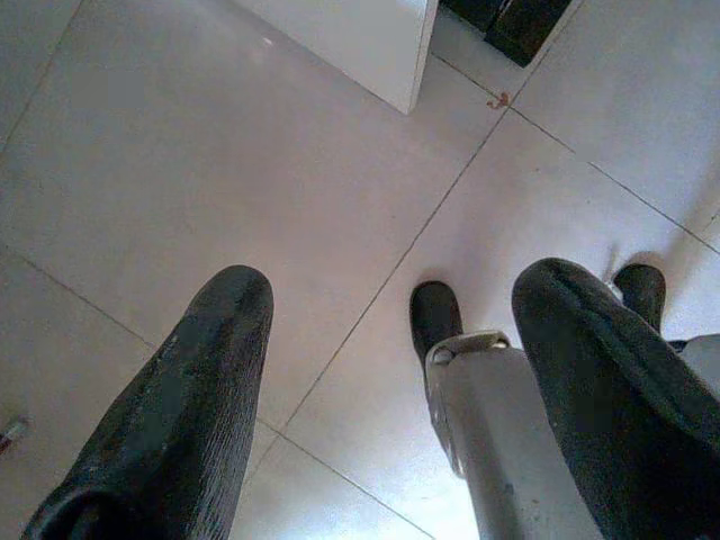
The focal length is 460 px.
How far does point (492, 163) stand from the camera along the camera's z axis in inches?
23.76

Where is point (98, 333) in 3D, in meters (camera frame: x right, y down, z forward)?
(-0.386, 0.094, 0.662)

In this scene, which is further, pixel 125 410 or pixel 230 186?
pixel 230 186

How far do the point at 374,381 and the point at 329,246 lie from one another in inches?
7.81

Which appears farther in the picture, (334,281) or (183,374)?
(334,281)

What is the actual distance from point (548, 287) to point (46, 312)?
2.508 feet

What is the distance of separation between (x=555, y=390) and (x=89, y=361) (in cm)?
73.5

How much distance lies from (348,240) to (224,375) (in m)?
0.559

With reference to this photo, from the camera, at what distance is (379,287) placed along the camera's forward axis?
0.628 metres

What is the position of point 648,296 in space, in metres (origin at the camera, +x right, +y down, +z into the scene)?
(0.369, 0.036, 0.590)

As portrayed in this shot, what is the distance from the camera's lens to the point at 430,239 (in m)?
0.618

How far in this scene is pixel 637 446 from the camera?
0.065 m

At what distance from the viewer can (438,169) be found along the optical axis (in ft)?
1.993

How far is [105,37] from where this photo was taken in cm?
62.7

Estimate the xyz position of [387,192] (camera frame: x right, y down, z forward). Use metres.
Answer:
(0.032, -0.102, 0.614)

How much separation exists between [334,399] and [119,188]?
1.392 feet

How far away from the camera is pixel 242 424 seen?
0.080 m

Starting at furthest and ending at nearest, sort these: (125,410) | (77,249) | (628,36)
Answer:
(77,249) > (628,36) > (125,410)

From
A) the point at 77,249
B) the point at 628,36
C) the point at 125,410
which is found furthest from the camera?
the point at 77,249

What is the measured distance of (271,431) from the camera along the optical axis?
0.655 m

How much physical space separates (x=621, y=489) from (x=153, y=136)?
0.687 m

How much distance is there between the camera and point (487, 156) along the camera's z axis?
0.603 meters
